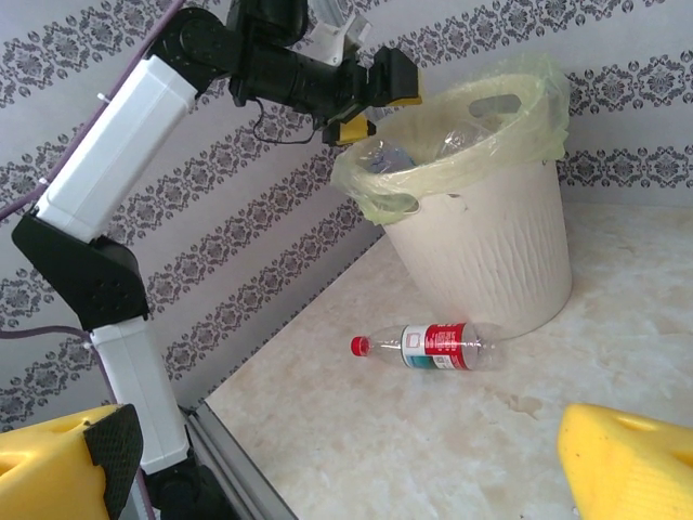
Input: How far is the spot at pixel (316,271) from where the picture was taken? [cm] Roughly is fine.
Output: 100 cm
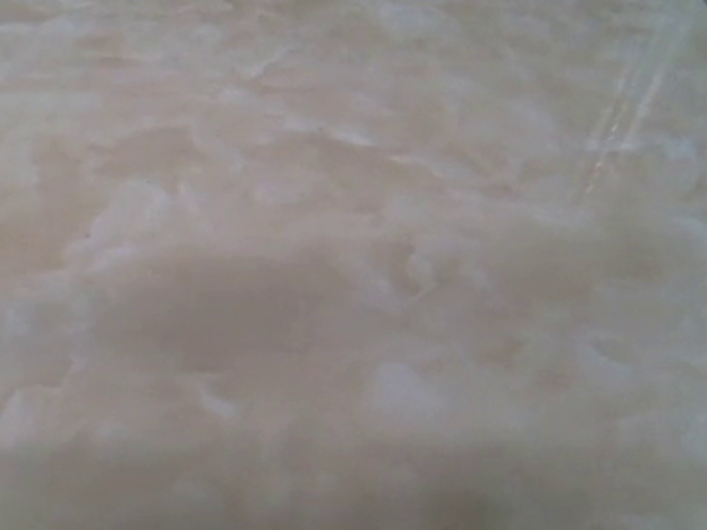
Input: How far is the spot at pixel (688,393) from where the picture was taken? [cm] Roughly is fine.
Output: 22 cm
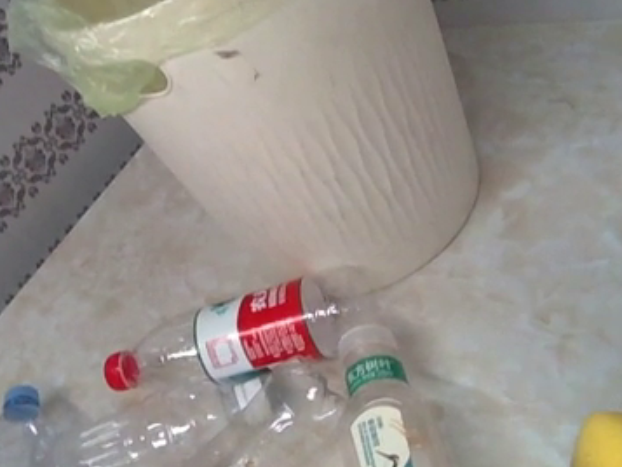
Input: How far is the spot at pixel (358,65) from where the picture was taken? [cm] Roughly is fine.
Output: 42 cm
